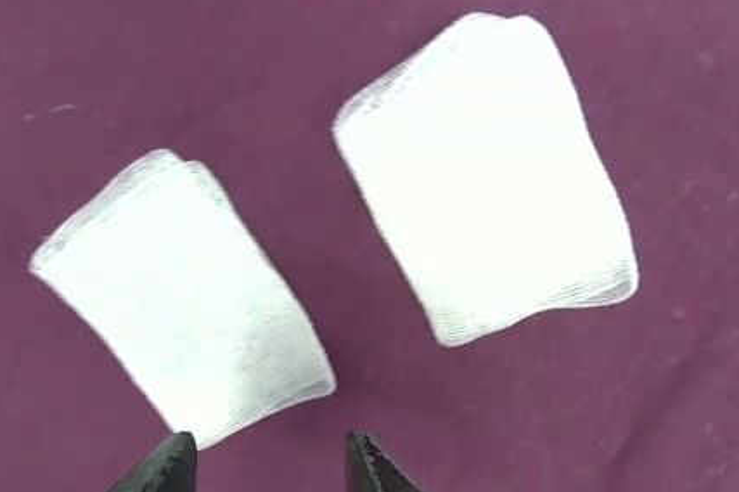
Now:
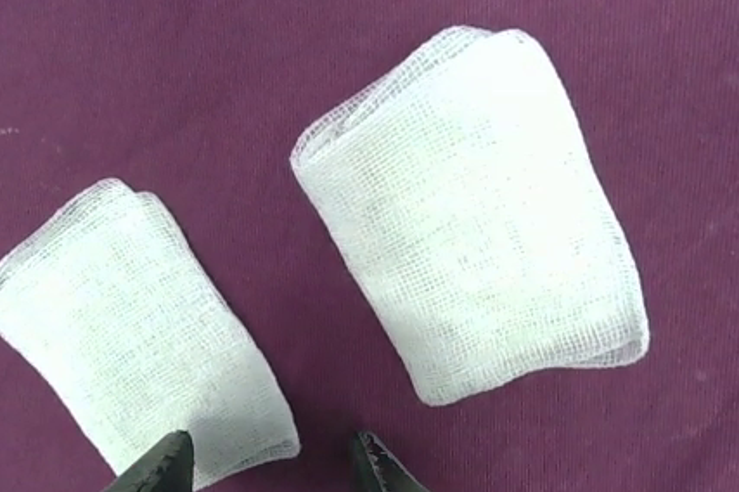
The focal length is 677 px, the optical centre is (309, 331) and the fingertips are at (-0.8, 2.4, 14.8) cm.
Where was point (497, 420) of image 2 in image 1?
[506, 356]
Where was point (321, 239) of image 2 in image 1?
[354, 201]
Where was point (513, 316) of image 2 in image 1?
[520, 266]
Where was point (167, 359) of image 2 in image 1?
[213, 311]
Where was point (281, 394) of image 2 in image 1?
[317, 339]
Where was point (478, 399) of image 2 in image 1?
[490, 338]
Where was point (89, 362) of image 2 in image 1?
[140, 317]
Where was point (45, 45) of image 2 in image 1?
[102, 29]
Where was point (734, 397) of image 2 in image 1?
[706, 330]
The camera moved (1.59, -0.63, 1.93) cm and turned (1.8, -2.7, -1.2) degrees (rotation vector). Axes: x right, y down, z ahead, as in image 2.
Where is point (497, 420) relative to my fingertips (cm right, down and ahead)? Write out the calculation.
Match in image 1: (506, 356)
Lens distortion: small
With the camera's turn undone = (506, 356) rotated by (-1.8, 2.7, 1.2) degrees = (541, 382)
Parallax in x = 541 - 497 = 44 px
Pixels from centre = 541 - 309 = 232 px
Depth = (focal length * move right - pixels from centre * move ahead) / parallax = (677 * 1.59 - 232 * 1.93) / 44 = (1076.43 - 447.76) / 44 = 628.67 / 44 = 14.3 cm
Right of the camera = (x - centre x) * depth / focal length = (497 - 309) * 14.3 / 677 = 4.0 cm
Down from the camera = (y - centre y) * depth / focal length = (420 - 331) * 14.3 / 677 = 1.9 cm
Offset = (right, down, depth) - fingertips = (4.0, 1.9, 14.3) - (-0.8, 2.4, 14.8) = (4.8, -0.5, -0.5) cm
Is that point where the fingertips would close? maybe
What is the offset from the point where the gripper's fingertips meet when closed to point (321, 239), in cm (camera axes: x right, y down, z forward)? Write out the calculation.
Match in image 1: (354, 201)
Lens distortion: small
With the camera's turn undone = (354, 201) rotated by (-1.8, 2.7, 1.2) degrees = (388, 224)
Parallax in x = 388 - 321 = 67 px
Pixels from centre = 388 - 309 = 79 px
Depth = (focal length * move right - pixels from centre * move ahead) / parallax = (677 * 1.59 - 79 * 1.93) / 67 = (1076.43 - 152.47) / 67 = 923.96 / 67 = 13.8 cm
Right of the camera = (x - centre x) * depth / focal length = (321 - 309) * 13.8 / 677 = 0.2 cm
Down from the camera = (y - centre y) * depth / focal length = (239 - 331) * 13.8 / 677 = -1.9 cm
Offset = (right, down, depth) - fingertips = (0.2, -1.9, 13.8) - (-0.8, 2.4, 14.8) = (1.0, -4.3, -1.0) cm
Is that point where the fingertips would close? no
